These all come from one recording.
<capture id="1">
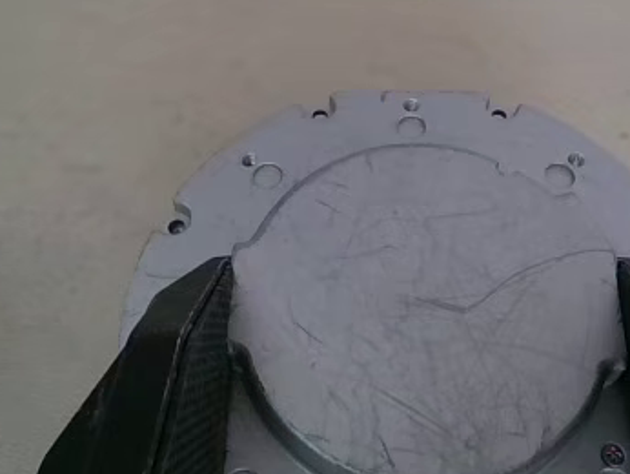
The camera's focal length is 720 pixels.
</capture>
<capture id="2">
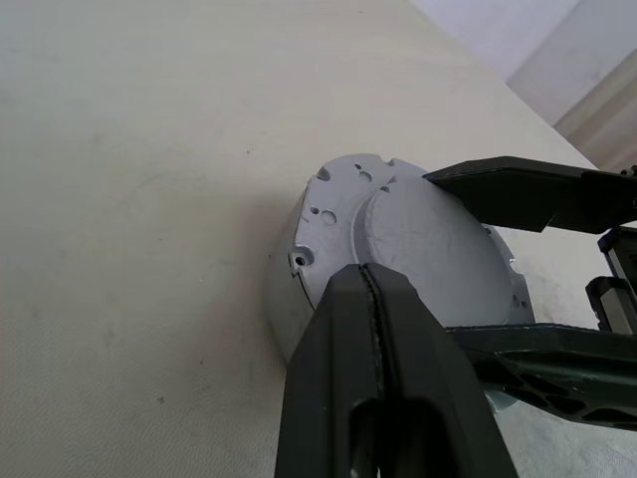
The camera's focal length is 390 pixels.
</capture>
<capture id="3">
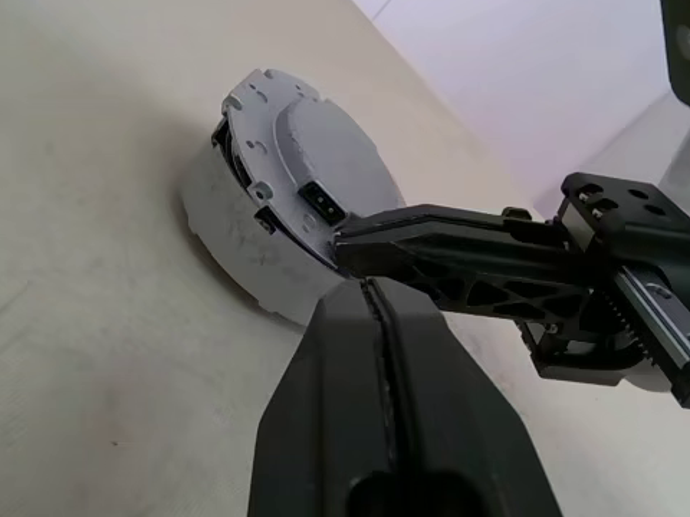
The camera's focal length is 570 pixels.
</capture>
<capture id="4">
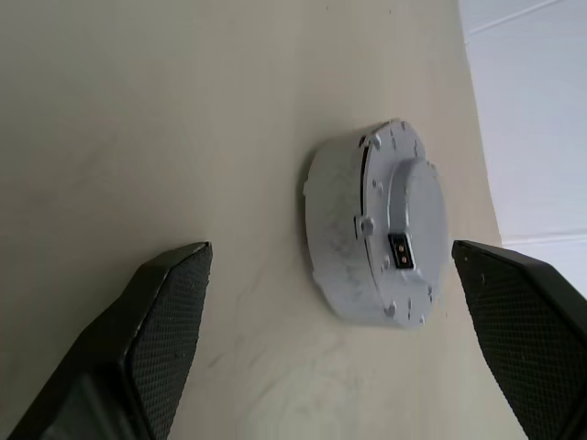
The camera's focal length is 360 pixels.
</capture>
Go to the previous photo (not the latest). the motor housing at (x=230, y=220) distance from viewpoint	0.177 m
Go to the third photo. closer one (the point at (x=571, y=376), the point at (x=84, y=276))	The point at (x=84, y=276)
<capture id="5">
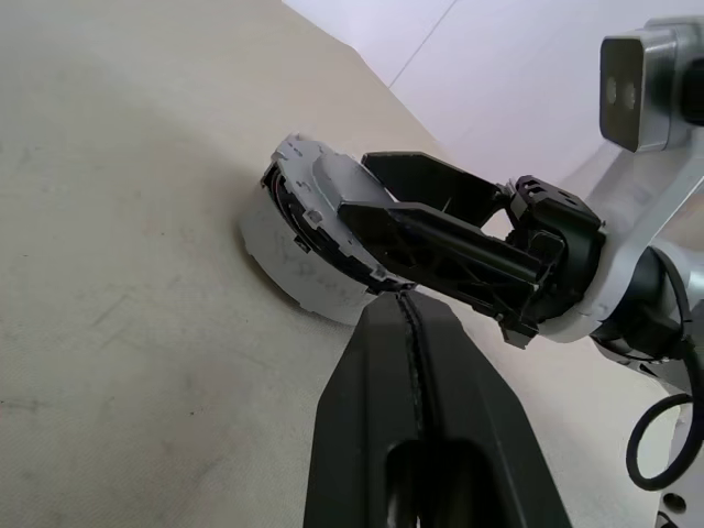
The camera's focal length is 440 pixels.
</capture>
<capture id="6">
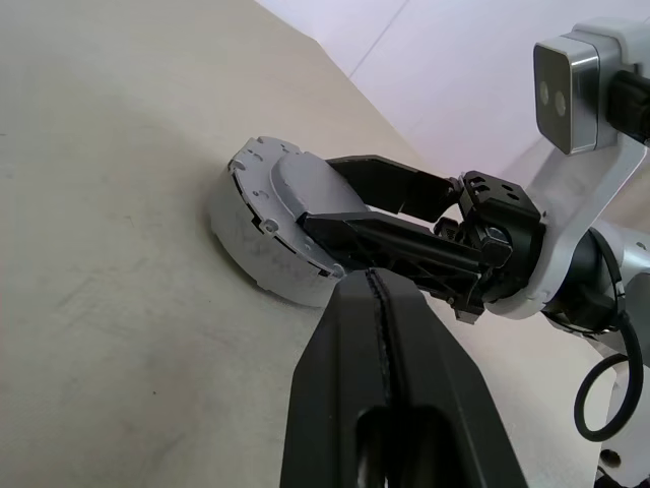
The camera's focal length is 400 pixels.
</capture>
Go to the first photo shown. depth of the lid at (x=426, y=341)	0.093 m
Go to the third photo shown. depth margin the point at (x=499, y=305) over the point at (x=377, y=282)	0.077 m
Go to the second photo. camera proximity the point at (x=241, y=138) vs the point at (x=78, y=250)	The point at (x=78, y=250)
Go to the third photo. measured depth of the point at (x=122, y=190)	0.182 m
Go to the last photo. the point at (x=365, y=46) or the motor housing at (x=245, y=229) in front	The motor housing at (x=245, y=229)
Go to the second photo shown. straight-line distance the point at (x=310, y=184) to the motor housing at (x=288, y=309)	0.041 m
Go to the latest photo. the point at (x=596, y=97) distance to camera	0.138 m
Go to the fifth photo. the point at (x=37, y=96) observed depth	0.180 m
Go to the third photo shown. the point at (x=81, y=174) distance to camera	0.174 m
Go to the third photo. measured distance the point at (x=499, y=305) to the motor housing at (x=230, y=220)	0.086 m
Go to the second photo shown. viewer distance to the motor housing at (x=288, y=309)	0.108 m
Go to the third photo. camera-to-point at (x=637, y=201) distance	0.167 m
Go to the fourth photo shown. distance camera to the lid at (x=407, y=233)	0.132 m
